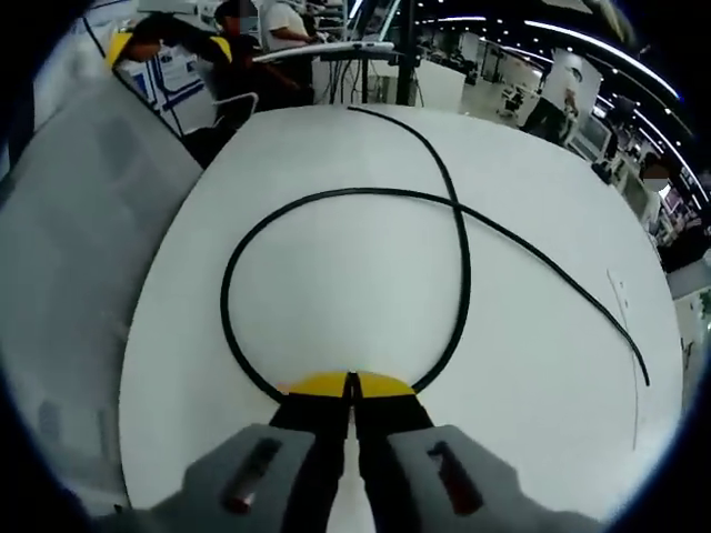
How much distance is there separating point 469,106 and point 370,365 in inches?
171.92

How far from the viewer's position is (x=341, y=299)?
0.158 m

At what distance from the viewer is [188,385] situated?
0.375 ft

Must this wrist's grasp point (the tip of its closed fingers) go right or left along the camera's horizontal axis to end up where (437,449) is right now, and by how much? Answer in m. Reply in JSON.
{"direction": "right", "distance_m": 0.019}

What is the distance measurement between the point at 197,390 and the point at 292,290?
10.2cm

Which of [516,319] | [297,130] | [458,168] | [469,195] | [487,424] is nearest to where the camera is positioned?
[487,424]

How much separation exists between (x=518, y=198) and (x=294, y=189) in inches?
10.69

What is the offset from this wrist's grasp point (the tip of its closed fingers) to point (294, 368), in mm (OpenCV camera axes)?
(-41, 0, 4)

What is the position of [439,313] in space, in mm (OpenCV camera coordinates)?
(58, 32, 151)

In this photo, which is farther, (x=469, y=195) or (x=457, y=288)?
(x=469, y=195)

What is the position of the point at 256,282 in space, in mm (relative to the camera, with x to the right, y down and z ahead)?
(-75, 12, 165)

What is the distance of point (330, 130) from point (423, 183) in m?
0.192

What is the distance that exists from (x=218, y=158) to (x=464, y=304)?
0.384m

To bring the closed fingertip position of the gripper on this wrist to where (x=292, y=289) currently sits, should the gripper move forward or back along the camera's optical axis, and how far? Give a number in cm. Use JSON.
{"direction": "forward", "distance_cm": 3.7}

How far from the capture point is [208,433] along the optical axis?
97 millimetres

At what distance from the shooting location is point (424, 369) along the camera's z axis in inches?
5.10

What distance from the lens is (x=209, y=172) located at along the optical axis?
0.883 feet

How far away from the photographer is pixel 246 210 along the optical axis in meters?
0.214

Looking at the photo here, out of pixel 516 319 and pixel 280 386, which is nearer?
pixel 280 386

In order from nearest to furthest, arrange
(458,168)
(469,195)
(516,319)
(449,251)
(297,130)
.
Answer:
(516,319), (449,251), (469,195), (458,168), (297,130)

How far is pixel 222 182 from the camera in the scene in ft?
0.818

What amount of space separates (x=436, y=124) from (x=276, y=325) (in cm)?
42.4

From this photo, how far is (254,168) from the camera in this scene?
264 mm

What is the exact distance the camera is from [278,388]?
0.398 ft

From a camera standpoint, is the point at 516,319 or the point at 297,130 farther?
the point at 297,130

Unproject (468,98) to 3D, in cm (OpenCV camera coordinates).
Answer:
(216.2, -324.4, 322.6)

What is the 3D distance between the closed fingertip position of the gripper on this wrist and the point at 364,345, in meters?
0.019
